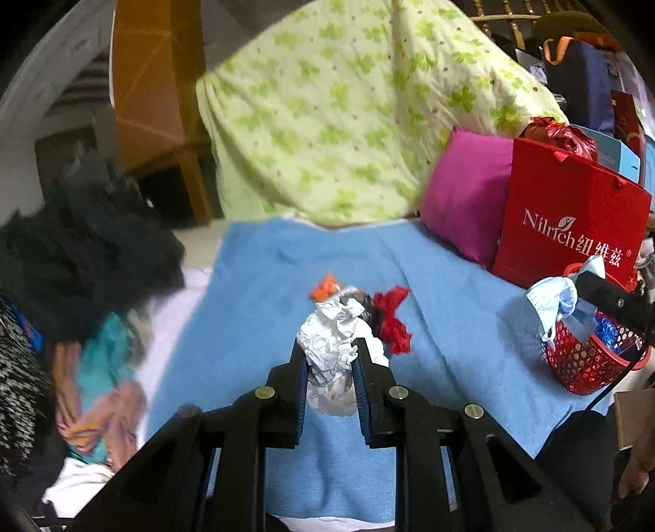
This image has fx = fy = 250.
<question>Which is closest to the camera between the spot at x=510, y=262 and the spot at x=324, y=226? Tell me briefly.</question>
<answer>Pretty sure it's the spot at x=510, y=262.</answer>
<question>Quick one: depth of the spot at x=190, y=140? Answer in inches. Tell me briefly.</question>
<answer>Around 31.7 inches.</answer>
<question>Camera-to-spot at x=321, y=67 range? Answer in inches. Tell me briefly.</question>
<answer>31.0 inches.</answer>
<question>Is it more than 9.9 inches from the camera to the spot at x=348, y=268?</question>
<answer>Yes</answer>
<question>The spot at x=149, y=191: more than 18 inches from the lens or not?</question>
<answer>Yes</answer>
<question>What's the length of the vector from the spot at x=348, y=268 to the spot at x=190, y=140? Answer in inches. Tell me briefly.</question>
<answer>Close to 33.2 inches.</answer>
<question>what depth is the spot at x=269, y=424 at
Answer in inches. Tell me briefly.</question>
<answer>The depth is 2.7 inches.</answer>
